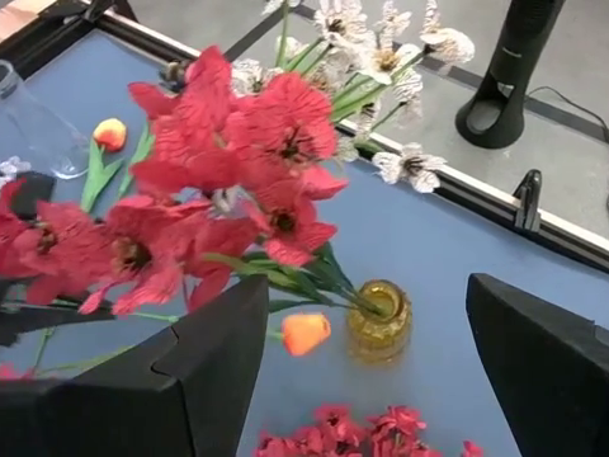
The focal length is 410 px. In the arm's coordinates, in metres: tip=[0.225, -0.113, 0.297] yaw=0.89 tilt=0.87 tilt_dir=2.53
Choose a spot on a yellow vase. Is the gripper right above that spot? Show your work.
Yellow vase: pixel (379, 331)
Going straight down, the gripper lands at: (379, 406)
Offset right in the image ≈ 0.003 m
Offset up in the image ≈ 0.047 m
Image right, in the arm's axes = (cos(yaw), sin(yaw)) = (cos(0.89), sin(0.89)) = (0.629, 0.777)
Image up, in the arm's axes = (-sin(yaw), cos(yaw)) = (-0.777, 0.629)
Move = offset right × image right + offset up × image up = 0.003 × (0.629, 0.777) + 0.047 × (-0.777, 0.629) = (-0.035, 0.032) m
Target = tip + move = (0.225, -0.113) + (-0.035, 0.032) = (0.190, -0.081) m
Length of the move = √((-0.035)² + 0.032²) = 0.047 m
Lined up (within 0.02 m)? 0.047 ≥ 0.02, so no
